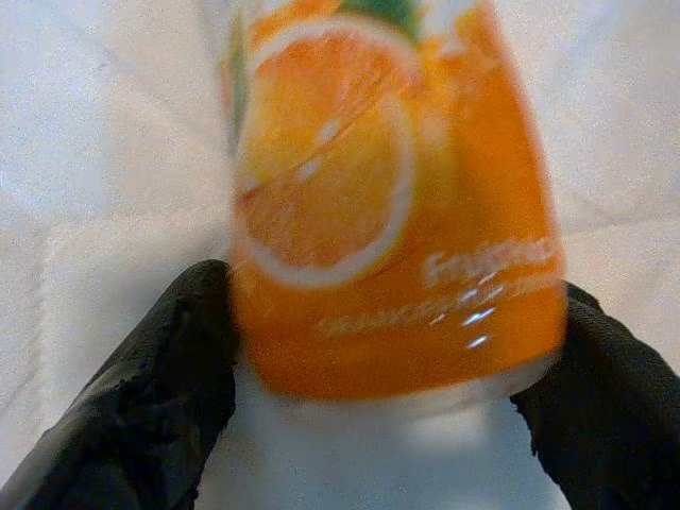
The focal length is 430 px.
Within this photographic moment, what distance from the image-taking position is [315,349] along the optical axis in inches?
2.60

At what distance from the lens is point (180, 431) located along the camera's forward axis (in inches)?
2.59

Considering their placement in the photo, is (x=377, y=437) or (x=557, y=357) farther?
(x=377, y=437)

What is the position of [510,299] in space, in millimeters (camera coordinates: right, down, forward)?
(25, 7, 64)

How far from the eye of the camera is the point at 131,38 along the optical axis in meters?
0.102

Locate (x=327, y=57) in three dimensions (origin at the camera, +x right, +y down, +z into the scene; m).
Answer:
(-0.002, -0.031, 0.069)

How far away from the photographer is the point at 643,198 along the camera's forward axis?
12.6 cm

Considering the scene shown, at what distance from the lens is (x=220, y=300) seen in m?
0.078

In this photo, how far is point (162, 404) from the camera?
0.206 ft

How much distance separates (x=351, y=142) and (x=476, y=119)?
20mm

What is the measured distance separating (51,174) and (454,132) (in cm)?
8.7

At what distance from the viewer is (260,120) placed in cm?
7.1

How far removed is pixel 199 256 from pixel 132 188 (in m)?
0.022

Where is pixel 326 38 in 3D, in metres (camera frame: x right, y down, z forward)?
(-0.002, -0.034, 0.069)

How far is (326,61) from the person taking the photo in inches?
2.71

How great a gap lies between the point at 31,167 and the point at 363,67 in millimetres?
78

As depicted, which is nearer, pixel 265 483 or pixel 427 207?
pixel 427 207

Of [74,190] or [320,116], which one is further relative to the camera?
[74,190]

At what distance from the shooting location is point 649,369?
0.063m

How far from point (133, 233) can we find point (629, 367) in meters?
0.098

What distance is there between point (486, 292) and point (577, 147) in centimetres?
8.6
